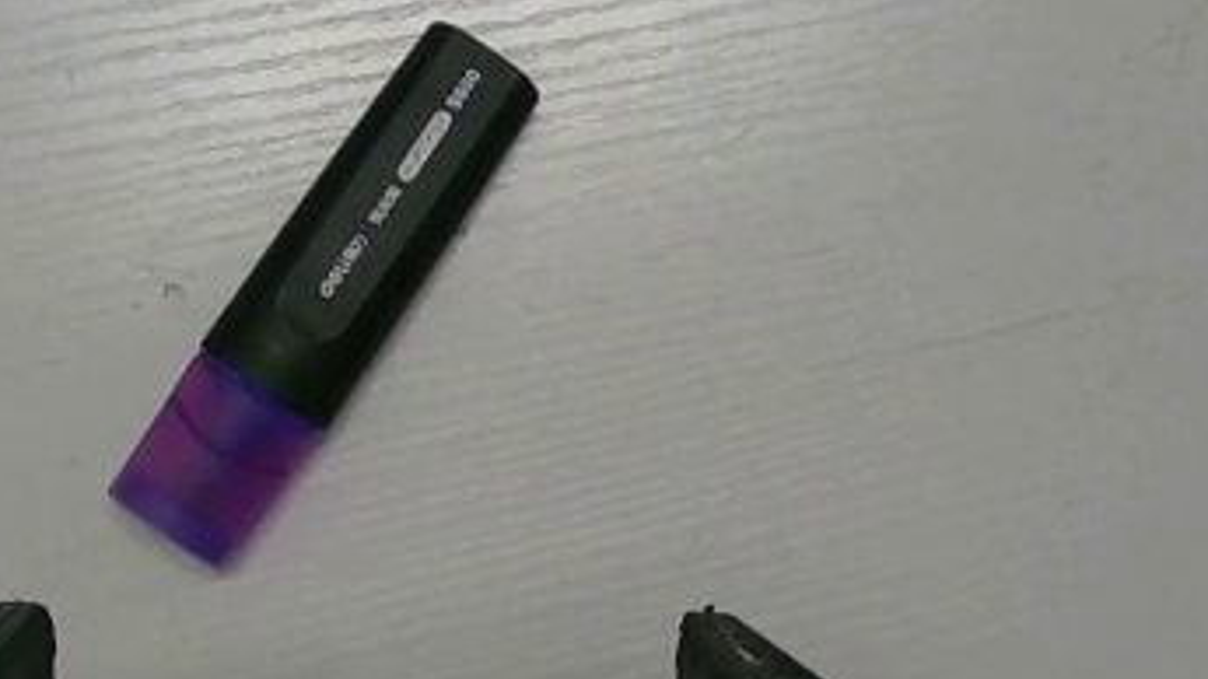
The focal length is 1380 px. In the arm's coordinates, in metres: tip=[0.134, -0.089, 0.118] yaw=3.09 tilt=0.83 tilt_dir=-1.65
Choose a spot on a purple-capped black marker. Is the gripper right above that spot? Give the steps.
Purple-capped black marker: pixel (330, 302)
Going straight down, the gripper lands at: (367, 542)
Offset right in the picture: about -0.006 m
Offset up in the picture: about 0.044 m
Picture right, in the arm's axes = (cos(yaw), sin(yaw)) = (cos(3.09), sin(3.09)) = (-0.999, 0.052)
Picture up, in the arm's axes = (-sin(yaw), cos(yaw)) = (-0.052, -0.999)
Move = offset right * picture right + offset up * picture up = -0.006 * (-0.999, 0.052) + 0.044 * (-0.052, -0.999) = (0.004, -0.044) m
Goal = tip + move = (0.134, -0.089) + (0.004, -0.044) = (0.138, -0.133) m
Length of the move = sqrt(0.004^2 + (-0.044)^2) = 0.044 m
Lined up (within 0.02 m)? 0.044 >= 0.02, so no
